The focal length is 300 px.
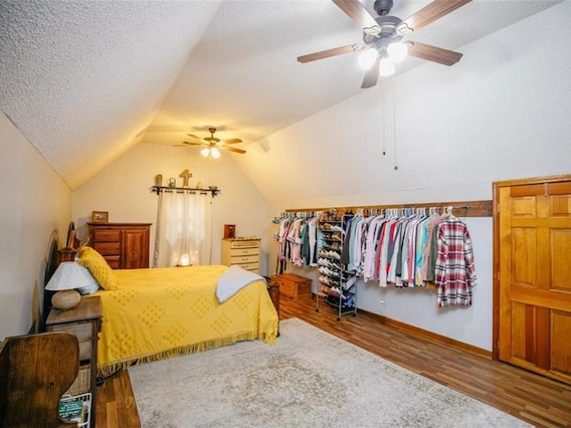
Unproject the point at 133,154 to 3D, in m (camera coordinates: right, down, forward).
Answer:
(-2.85, -1.12, 5.75)

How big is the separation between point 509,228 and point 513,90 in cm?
142

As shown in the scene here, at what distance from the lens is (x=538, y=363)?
2.81 metres

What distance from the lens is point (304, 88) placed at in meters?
3.26

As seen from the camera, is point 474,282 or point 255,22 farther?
point 474,282

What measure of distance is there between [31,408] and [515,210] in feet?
12.7

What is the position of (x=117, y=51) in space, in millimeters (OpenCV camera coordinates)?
(-833, -806, 1524)

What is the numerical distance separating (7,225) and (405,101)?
3.36 metres

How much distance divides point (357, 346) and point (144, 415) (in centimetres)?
221

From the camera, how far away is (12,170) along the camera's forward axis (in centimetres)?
165

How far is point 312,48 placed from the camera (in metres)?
2.48

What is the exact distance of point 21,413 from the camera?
1.07 meters

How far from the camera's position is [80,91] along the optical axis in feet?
5.58

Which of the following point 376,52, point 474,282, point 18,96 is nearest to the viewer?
point 18,96

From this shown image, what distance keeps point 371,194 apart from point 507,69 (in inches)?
95.7

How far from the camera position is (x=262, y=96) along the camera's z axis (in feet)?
11.4

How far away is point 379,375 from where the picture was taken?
274 centimetres

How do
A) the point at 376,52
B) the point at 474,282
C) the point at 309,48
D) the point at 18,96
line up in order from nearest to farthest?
1. the point at 18,96
2. the point at 376,52
3. the point at 309,48
4. the point at 474,282

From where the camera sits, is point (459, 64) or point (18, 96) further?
point (459, 64)

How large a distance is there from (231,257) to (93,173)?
9.18ft

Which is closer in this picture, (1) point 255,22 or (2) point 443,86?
(1) point 255,22

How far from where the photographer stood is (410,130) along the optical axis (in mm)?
3324

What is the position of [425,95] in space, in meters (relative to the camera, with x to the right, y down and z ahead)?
(1.42, -1.19, 2.95)
